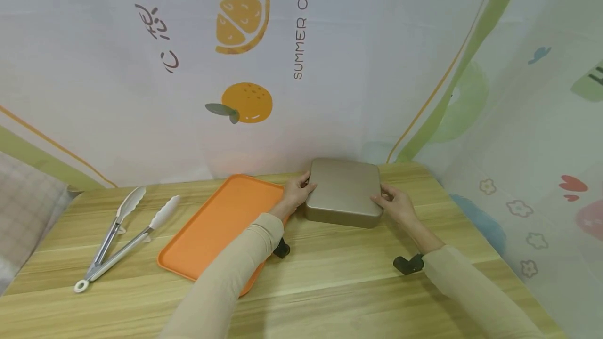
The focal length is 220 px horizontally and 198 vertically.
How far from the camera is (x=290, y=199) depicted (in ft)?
1.516

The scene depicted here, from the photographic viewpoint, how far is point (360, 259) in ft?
1.568

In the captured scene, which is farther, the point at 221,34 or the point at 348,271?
the point at 348,271

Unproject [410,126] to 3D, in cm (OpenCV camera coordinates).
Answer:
(27.3, -12.5, 57.9)

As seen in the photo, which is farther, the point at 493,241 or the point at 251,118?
the point at 493,241

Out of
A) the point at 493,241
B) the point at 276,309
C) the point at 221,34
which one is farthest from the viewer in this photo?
the point at 493,241

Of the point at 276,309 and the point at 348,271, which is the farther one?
the point at 348,271

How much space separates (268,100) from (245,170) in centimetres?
25.9

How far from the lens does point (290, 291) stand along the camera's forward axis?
16.90 inches

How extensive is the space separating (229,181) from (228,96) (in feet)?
0.957

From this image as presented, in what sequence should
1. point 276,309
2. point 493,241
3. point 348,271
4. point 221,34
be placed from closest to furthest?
point 221,34 < point 276,309 < point 348,271 < point 493,241

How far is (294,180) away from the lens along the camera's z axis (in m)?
0.514

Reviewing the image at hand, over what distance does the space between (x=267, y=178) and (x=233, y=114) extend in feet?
0.812

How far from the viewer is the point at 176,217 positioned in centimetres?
53.5

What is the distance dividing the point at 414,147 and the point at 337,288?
1.595 feet

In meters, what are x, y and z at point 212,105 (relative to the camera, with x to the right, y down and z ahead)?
(-0.176, -0.135, 0.420)

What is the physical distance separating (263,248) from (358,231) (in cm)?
25.4

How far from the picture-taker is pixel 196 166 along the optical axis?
23.02 inches

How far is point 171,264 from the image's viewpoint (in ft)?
1.456

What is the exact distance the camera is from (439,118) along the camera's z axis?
1.879ft

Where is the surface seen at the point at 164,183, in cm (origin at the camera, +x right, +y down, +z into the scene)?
(-39.7, 4.3, 62.3)

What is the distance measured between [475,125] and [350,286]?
50.1cm

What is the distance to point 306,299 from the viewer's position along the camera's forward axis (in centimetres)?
41.8
